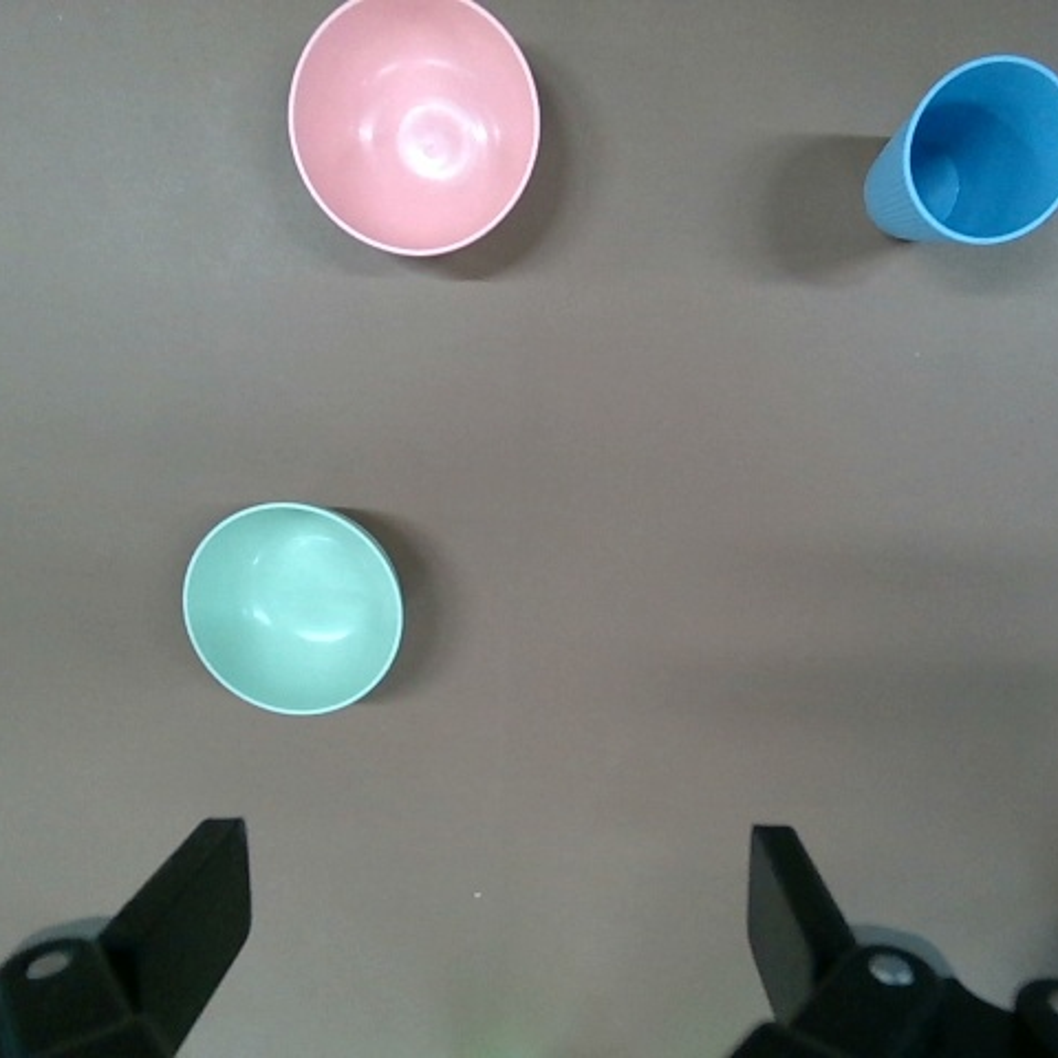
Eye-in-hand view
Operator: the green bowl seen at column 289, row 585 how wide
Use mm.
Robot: 134
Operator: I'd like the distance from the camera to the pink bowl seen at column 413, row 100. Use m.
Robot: 0.497
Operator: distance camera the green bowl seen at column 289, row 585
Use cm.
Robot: 57.1
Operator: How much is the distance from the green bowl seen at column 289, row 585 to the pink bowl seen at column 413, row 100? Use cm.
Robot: 31.3
